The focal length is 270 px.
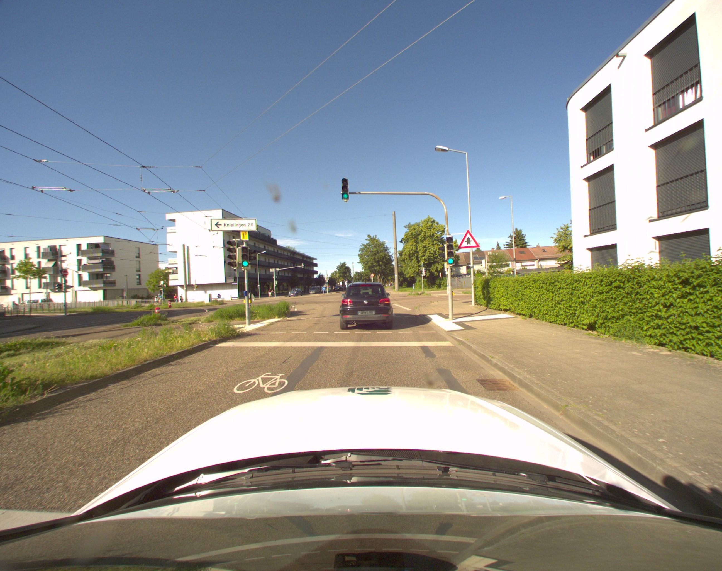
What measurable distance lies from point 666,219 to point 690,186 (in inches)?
37.3

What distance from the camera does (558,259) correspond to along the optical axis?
76.3 feet

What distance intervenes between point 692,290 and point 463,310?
8.86m

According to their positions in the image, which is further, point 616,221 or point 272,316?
point 272,316

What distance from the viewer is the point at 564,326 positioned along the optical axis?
7632mm

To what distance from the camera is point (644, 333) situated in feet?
17.7

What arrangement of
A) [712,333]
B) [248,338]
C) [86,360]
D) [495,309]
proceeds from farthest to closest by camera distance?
[495,309], [248,338], [86,360], [712,333]

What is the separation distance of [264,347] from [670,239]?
12157 millimetres

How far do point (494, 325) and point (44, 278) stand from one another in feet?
213

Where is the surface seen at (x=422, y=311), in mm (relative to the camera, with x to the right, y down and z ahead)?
(2915, 1402, 13905)

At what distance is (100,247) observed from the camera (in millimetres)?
51342

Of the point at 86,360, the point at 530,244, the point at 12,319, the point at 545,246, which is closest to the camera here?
the point at 86,360

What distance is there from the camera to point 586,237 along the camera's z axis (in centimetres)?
1111

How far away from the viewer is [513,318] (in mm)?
9825

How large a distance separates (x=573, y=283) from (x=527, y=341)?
8.03ft

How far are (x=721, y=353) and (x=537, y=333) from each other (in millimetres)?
2996

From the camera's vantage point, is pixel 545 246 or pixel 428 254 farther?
pixel 545 246

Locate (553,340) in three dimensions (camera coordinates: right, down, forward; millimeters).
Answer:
(4265, 1261, 6164)

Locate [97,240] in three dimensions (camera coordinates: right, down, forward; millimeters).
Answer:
(-51441, -8178, 51833)

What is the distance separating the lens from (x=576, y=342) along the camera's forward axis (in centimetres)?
583

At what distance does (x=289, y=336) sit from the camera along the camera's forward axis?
8330mm

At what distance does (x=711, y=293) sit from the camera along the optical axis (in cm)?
429

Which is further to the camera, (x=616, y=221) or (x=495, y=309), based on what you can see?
(x=495, y=309)
